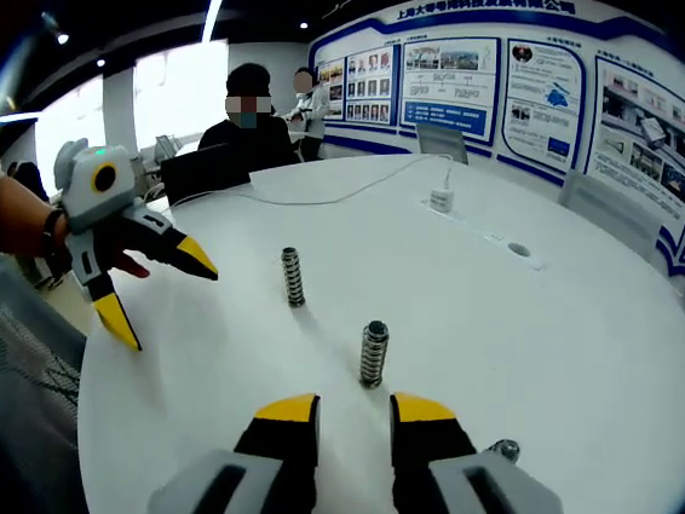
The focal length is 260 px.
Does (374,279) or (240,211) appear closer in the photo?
(374,279)

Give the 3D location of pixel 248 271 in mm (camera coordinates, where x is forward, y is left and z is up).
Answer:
(282, 109, -16)

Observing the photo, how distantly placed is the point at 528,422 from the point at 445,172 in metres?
0.786

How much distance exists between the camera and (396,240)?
344mm

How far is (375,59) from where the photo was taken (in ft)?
8.115

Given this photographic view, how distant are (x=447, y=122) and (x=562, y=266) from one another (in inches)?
90.11

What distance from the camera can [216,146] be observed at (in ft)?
1.673

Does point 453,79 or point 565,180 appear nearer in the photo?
point 565,180

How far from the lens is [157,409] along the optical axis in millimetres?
129

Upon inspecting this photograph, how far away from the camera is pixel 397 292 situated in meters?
0.252

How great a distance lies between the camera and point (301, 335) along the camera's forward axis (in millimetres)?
203

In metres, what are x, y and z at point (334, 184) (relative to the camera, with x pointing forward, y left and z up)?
(0.570, 0.019, 0.167)

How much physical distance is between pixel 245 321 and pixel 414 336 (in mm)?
151

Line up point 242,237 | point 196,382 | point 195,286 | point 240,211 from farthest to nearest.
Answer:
point 240,211 → point 242,237 → point 195,286 → point 196,382

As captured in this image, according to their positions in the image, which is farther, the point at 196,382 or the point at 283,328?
the point at 283,328

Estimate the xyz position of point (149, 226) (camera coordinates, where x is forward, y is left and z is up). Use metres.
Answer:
(0.179, 0.172, 0.031)

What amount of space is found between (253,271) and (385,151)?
3065mm

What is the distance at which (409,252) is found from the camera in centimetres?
31.8

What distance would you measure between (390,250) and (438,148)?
4.605 ft

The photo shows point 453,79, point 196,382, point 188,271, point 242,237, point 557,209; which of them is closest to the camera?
point 196,382

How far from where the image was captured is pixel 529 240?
1.210 ft

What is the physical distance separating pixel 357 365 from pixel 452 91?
2561 millimetres

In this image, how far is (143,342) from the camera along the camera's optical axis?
18.1cm
